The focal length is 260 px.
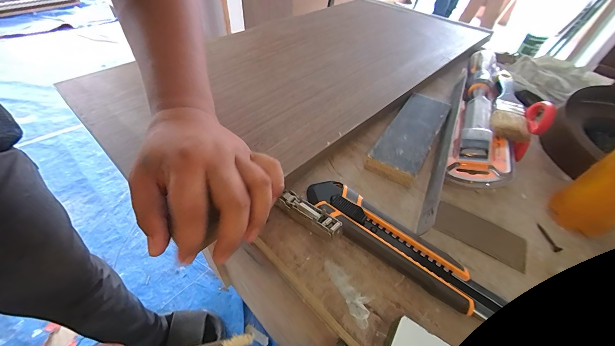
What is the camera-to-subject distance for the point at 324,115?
0.330 meters

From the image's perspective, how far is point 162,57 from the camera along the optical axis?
0.855ft

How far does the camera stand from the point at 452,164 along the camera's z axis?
0.298 metres

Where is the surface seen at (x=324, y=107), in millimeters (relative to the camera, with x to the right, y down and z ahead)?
(21, -84, 342)

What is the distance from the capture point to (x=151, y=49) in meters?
0.261

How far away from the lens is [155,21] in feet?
0.876

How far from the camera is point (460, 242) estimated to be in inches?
9.99

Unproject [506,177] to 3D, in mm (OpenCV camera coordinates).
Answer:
(203, 4, 270)

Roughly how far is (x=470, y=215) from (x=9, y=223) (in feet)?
1.946

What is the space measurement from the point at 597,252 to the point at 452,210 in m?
0.134

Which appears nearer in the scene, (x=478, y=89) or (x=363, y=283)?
(x=363, y=283)

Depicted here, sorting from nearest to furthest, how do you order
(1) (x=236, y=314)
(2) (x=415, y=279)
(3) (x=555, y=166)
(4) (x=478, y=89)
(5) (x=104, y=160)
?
(2) (x=415, y=279) → (3) (x=555, y=166) → (4) (x=478, y=89) → (1) (x=236, y=314) → (5) (x=104, y=160)

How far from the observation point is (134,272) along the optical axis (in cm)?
94.0

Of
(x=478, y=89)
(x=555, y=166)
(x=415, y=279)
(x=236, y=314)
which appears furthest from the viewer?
(x=236, y=314)

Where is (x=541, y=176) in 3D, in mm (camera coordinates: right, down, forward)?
(284, 4, 321)

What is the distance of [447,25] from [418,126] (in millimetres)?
412

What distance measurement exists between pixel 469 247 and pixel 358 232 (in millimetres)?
110

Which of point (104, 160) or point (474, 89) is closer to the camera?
point (474, 89)

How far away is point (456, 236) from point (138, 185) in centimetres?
28.7

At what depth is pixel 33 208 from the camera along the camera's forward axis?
392 millimetres

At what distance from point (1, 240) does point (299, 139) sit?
441 millimetres

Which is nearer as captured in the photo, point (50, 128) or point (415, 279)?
point (415, 279)

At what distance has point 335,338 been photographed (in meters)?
0.223
